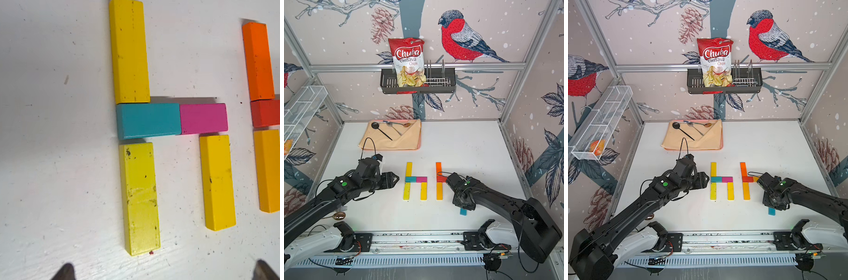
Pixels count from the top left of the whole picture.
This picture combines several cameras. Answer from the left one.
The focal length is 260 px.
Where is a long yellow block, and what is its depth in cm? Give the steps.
Position in the image: (129, 50)
Endpoints: (111, 50), (146, 48)
Size in the image = √((146 - 111)² + (50 - 48)²) = 35 px
True size ≈ 3.2 cm
Distance = focal length × true size / size in the image = 260 × 3.2 / 35 = 23.8 cm
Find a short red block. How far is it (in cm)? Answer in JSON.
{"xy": [272, 113], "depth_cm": 31.4}
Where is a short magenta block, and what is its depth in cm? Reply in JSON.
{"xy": [203, 117], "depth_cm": 26.4}
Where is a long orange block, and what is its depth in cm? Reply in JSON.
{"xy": [258, 61], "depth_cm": 31.1}
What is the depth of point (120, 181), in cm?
23.2
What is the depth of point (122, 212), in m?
0.23
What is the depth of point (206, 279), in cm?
26.6
